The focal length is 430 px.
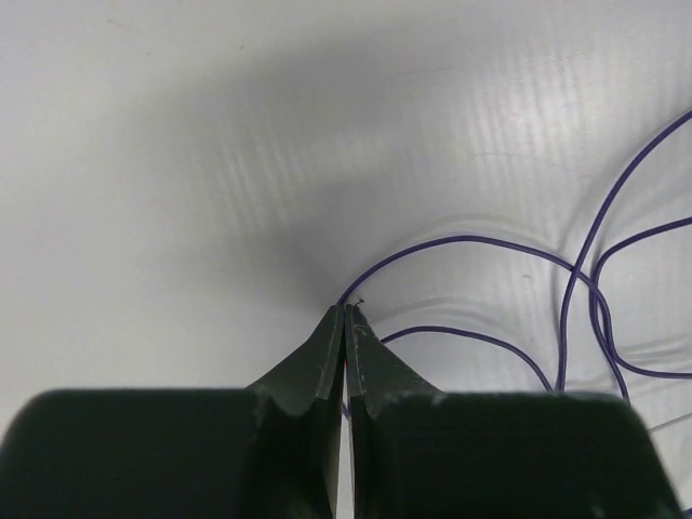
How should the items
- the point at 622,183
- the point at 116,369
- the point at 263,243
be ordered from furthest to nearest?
the point at 116,369 → the point at 263,243 → the point at 622,183

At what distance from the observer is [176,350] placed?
0.529 ft

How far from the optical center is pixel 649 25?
0.353 feet

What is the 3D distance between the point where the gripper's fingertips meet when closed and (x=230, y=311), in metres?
0.041

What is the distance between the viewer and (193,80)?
0.421 feet

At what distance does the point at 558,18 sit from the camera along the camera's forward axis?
0.110m

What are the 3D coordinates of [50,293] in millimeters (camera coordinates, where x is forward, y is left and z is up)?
(161, 115, -11)

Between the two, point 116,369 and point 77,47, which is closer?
point 77,47

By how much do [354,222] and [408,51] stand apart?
5.1 cm

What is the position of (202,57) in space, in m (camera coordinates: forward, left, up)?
(0.126, 0.044, 0.062)

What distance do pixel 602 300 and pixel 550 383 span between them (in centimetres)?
3.3

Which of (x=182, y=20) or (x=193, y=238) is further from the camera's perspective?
(x=193, y=238)

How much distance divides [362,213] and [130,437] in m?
0.108

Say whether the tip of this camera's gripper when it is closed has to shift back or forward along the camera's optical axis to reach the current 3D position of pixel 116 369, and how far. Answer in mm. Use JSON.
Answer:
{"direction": "forward", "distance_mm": 19}

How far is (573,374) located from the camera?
141 millimetres

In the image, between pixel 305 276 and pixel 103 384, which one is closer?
pixel 305 276

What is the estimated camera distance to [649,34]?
0.355 ft

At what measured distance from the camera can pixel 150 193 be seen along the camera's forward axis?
142 mm

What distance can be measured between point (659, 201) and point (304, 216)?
105 mm

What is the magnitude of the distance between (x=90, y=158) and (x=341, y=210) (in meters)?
0.087

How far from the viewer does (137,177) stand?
0.141 meters

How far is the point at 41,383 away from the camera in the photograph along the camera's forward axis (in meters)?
0.177

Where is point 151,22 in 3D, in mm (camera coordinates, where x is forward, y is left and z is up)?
(125, 59, 73)

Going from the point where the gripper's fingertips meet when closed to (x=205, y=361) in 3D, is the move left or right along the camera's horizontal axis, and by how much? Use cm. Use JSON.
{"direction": "left", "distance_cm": 5.3}

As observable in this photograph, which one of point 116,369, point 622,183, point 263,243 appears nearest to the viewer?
point 622,183

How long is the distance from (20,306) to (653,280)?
22.6 centimetres

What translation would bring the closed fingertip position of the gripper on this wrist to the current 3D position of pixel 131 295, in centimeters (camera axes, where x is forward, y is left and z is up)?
(0.7, 7.9, 0.6)
